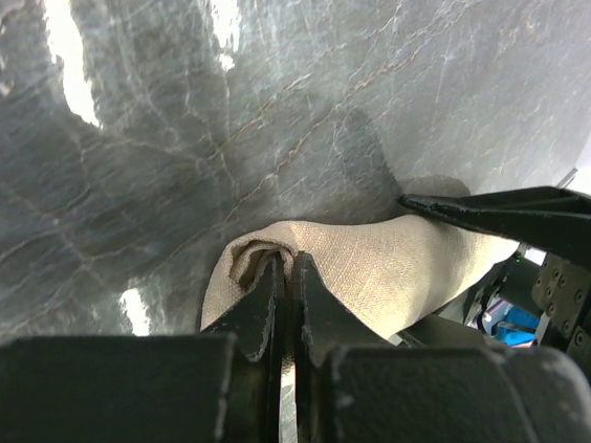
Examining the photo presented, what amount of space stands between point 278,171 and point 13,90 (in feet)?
0.266

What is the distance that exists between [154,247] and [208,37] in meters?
0.059

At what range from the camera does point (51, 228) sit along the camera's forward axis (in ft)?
0.307

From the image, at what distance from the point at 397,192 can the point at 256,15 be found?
13.5 centimetres

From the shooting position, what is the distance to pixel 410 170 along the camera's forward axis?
21.7 centimetres

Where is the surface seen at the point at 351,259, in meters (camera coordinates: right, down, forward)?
(0.022, 0.015, 0.165)

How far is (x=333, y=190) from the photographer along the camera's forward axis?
17.2cm

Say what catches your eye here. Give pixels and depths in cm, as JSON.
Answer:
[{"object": "napkin", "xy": [385, 268], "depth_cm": 17.4}]

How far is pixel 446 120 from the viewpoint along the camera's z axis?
0.222 meters

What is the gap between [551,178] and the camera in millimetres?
559

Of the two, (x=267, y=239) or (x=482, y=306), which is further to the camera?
(x=482, y=306)

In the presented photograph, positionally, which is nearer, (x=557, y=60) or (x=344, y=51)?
(x=344, y=51)

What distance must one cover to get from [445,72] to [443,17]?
30 millimetres

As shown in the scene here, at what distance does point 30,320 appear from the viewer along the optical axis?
0.330 ft

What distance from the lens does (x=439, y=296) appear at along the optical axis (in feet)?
0.704

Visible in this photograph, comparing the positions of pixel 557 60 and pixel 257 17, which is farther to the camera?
pixel 557 60

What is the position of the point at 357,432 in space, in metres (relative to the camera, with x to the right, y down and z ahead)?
(0.005, 0.015, 0.030)

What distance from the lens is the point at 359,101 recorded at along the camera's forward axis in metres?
0.157
